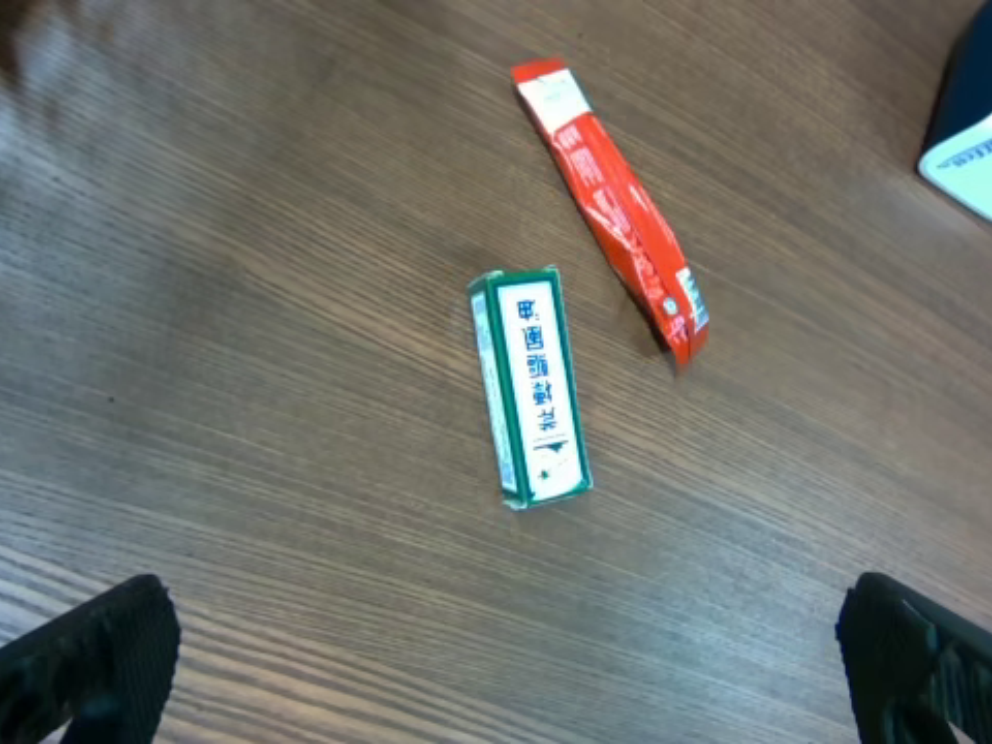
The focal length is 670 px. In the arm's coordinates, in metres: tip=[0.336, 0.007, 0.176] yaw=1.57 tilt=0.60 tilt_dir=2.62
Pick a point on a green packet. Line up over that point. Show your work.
Green packet: at (517, 306)
Where the gripper would land: (358, 479)
Gap right in the image ≈ 0.058 m
Gap up in the image ≈ 0.071 m
Image right, in the arm's axes = (cos(yaw), sin(yaw)) = (cos(1.57), sin(1.57)) = (0.001, 1.000)
Image up, in the arm's axes = (-sin(yaw), cos(yaw)) = (-1.000, 0.001)
Move = gap right * image right + gap up * image up = 0.058 * (0.001, 1.000) + 0.071 * (-1.000, 0.001) = (-0.071, 0.058) m
Goal = tip + move = (0.336, 0.007) + (-0.071, 0.058) = (0.265, 0.065) m
Length of the move = sqrt((-0.071)^2 + 0.058^2) = 0.092 m
Lined up before moving (within 0.02 m)? 0.092 >= 0.02, so no
